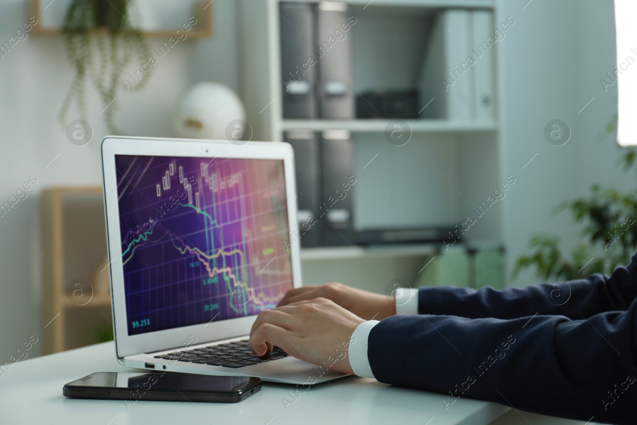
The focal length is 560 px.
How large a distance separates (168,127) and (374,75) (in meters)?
0.86

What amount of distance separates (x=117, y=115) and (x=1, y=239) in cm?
59

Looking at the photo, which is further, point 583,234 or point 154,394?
point 583,234

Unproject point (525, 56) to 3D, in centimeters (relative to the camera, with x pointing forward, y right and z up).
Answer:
(238, 89, 67)

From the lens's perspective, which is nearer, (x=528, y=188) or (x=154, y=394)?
(x=154, y=394)

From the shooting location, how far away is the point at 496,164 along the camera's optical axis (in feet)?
7.13

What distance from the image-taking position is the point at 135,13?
204 centimetres

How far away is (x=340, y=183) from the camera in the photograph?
6.46 ft

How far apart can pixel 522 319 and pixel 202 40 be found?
1942mm

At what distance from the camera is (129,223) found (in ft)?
2.48

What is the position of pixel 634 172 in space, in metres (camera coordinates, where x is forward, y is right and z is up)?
(2.02, 1.15, 0.14)

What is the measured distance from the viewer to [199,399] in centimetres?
59

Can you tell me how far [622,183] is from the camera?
2.08 meters

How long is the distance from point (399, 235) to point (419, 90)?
63cm

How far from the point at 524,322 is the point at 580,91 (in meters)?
2.06

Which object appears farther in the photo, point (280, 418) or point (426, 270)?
point (426, 270)

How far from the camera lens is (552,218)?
241 cm

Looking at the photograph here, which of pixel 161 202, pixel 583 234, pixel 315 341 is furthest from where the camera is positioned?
pixel 583 234

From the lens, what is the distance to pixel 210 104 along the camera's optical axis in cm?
194

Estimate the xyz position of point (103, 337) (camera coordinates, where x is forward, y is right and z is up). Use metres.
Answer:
(1.88, -0.73, -0.42)

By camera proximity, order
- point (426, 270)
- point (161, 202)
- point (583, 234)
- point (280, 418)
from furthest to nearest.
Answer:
point (426, 270)
point (583, 234)
point (161, 202)
point (280, 418)

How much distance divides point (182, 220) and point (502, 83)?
1.69m

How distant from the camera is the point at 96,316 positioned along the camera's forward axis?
2037mm
